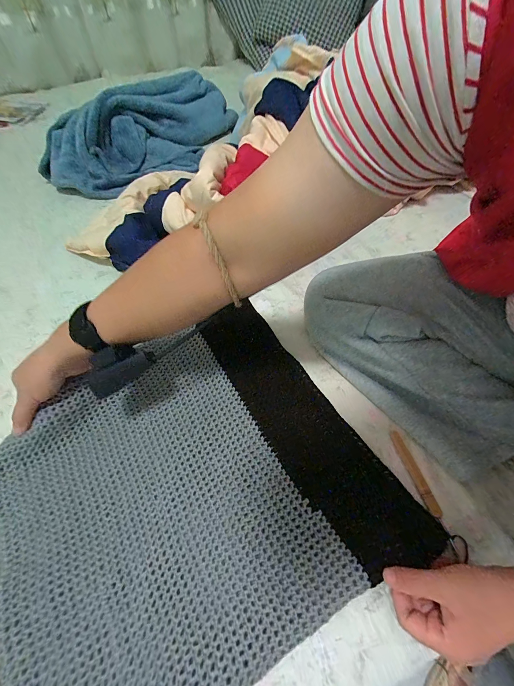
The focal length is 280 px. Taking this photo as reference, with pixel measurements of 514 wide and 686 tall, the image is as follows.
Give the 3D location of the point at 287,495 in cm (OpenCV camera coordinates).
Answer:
(3.3, 16.9, 31.5)

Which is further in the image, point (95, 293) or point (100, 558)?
point (95, 293)

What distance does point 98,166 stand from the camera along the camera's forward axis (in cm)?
70.2

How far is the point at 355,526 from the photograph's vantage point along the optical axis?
1.003 feet

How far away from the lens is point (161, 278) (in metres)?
0.271

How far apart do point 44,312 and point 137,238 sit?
0.676ft

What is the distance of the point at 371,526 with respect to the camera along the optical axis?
1.009 ft

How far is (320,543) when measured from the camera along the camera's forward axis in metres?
0.293

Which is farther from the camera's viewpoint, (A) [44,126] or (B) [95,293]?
(A) [44,126]

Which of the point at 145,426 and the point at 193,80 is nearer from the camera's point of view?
the point at 145,426

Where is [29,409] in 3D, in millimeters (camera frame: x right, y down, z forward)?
(-267, 78, 335)

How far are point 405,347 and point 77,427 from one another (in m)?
0.422

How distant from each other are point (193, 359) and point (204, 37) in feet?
4.741

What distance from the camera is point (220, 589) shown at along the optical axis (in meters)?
0.271

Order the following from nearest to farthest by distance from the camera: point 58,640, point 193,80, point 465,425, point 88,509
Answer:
point 58,640 < point 88,509 < point 465,425 < point 193,80

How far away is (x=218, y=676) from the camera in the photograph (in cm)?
23.2

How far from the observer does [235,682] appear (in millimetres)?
228

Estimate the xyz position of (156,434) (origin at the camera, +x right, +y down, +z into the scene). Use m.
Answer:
(-0.125, 0.114, 0.356)

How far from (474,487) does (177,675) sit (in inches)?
13.81

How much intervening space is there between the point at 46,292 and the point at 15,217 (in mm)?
269

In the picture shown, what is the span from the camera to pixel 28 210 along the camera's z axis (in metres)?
0.639

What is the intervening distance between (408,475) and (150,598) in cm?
30.3

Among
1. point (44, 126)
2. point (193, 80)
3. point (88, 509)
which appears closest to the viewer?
point (88, 509)
